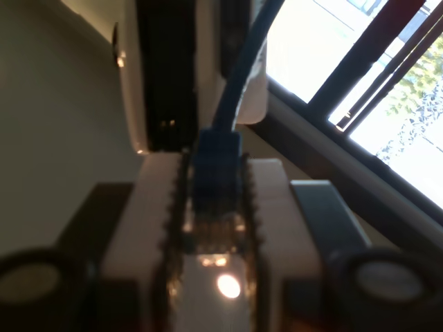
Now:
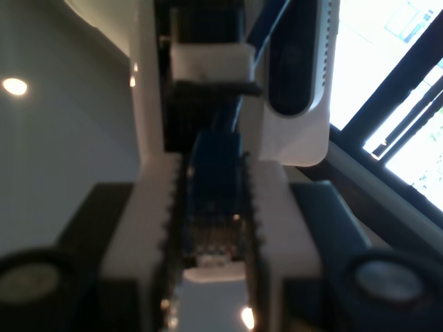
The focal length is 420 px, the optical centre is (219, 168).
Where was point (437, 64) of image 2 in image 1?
[398, 36]
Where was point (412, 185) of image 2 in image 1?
[376, 155]
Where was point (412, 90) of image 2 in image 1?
[373, 63]
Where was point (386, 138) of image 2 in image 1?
[349, 110]
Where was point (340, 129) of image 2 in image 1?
[307, 102]
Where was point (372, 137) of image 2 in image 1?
[337, 110]
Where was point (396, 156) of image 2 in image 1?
[360, 127]
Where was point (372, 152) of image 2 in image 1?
[337, 124]
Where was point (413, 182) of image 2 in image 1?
[377, 152]
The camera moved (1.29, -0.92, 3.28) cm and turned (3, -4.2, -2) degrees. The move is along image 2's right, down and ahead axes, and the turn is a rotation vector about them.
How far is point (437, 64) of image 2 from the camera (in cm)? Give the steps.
Same point in image 1: (398, 36)
Lens distortion: small
With the camera's turn undone = (398, 36) rotated by (-3, 4.2, 2) degrees = (437, 63)
Parallax in y = 63 - 64 = -1 px, too small to triangulate
Estimated depth ≈ 241.7 cm
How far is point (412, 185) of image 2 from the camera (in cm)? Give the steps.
Same point in image 1: (376, 155)
Lens distortion: small
With the camera's turn undone = (376, 155) rotated by (-3, 4.2, 2) degrees = (412, 183)
Parallax in y = 183 - 185 = -2 px, too small to triangulate
Estimated depth ≈ 255.2 cm
